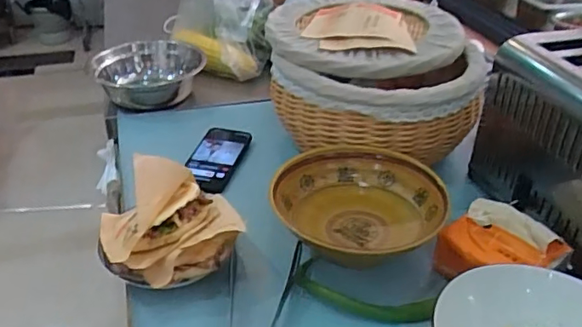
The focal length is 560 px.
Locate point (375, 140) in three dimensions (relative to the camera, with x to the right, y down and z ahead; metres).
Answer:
(0.116, -0.032, 0.765)

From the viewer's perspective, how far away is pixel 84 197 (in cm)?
214.7

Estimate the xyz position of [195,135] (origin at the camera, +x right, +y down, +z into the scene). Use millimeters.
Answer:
(-165, -48, 964)

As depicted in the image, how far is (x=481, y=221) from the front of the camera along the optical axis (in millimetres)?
637

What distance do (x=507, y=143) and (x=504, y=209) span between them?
16.4cm

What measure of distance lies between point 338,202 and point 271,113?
11.21 inches

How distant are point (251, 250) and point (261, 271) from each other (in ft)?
0.129

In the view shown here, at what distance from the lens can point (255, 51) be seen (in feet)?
3.733

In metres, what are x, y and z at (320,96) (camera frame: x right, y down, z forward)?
(0.040, -0.092, 0.766)

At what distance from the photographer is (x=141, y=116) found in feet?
3.255

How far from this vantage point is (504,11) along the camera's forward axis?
1.555m

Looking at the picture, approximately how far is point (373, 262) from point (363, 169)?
136 mm

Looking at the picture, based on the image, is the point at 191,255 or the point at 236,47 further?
the point at 236,47

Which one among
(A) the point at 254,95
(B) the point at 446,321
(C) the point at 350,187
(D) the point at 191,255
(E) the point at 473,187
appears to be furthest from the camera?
(A) the point at 254,95

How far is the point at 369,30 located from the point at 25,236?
1.680 meters

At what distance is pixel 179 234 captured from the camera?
24.26 inches

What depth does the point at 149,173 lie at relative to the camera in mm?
644

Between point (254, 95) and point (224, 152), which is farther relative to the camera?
point (254, 95)

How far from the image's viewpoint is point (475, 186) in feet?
2.708

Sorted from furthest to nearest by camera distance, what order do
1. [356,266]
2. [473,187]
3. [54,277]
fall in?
1. [54,277]
2. [473,187]
3. [356,266]

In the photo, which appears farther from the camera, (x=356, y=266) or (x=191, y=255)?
(x=356, y=266)

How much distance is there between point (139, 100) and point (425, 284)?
1.948 ft

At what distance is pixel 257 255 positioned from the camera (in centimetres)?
71.1
